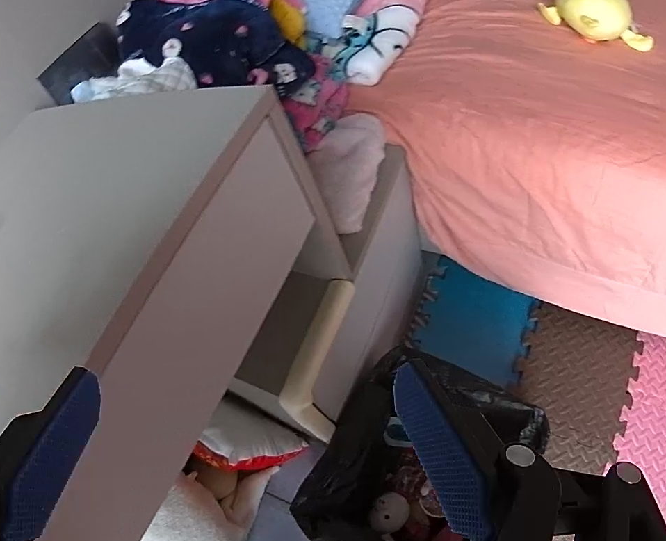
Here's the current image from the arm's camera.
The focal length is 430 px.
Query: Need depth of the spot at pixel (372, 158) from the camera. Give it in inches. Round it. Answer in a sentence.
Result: The camera sees the spot at pixel (372, 158) at a depth of 27in.
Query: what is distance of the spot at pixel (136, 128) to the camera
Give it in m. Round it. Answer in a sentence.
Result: The spot at pixel (136, 128) has a depth from the camera of 0.38m.
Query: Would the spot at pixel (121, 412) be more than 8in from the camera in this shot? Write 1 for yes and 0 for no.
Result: 1
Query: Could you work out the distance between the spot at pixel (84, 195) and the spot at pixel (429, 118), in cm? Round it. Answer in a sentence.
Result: In the real scene, the spot at pixel (84, 195) and the spot at pixel (429, 118) are separated by 56cm, point to point.
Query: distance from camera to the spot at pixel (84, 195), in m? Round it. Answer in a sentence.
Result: The z-distance from the camera to the spot at pixel (84, 195) is 0.34m.
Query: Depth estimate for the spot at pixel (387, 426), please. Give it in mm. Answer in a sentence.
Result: The depth of the spot at pixel (387, 426) is 770mm.
